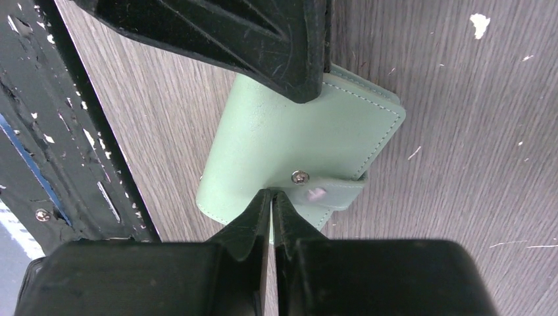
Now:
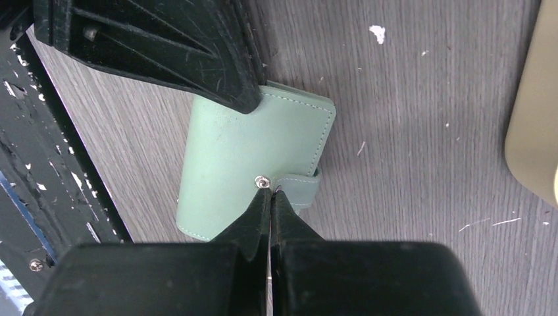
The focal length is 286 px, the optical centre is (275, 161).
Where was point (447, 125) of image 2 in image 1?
[519, 144]
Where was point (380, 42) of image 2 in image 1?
[478, 36]
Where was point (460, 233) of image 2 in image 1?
[490, 249]
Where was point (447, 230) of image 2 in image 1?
[478, 244]
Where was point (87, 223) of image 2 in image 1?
[98, 182]
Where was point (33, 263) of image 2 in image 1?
[40, 213]
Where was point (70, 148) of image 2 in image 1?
[82, 102]
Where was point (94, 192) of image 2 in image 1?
[107, 153]
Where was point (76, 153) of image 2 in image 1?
[89, 109]
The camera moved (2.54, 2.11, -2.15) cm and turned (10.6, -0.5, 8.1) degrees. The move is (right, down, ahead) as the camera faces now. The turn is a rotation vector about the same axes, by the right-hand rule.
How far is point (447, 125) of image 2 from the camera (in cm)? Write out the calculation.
In image 1: (519, 144)
Lens distortion: small
With the camera's turn undone = (519, 144) rotated by (-10.6, 0.5, -8.1) degrees = (521, 162)
Shift in x = 521 - 447 = 74 px
Pixels from centre = 521 - 275 = 246 px
Depth = (focal length * move right - pixels from centre * move ahead) / shift = (286 * 2.54 - 246 * (-2.15)) / 74 = (726.44 - (-528.9)) / 74 = 1255.34 / 74 = 17.0 cm
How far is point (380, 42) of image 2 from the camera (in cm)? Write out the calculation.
In image 1: (478, 36)
Lens distortion: small
With the camera's turn undone = (478, 36) rotated by (-10.6, 0.5, -8.1) degrees = (453, 69)
Shift in x = 453 - 380 = 73 px
Pixels from centre = 453 - 275 = 178 px
Depth = (focal length * move right - pixels from centre * move ahead) / shift = (286 * 2.54 - 178 * (-2.15)) / 73 = (726.44 - (-382.7)) / 73 = 1109.14 / 73 = 15.2 cm
